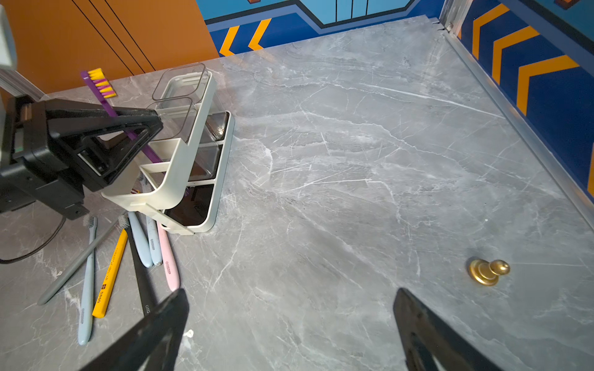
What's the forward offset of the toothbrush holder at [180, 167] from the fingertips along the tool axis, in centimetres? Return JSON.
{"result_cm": 16.7}
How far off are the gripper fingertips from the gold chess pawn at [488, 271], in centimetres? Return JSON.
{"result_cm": 24.2}
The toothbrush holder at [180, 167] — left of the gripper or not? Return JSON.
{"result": true}
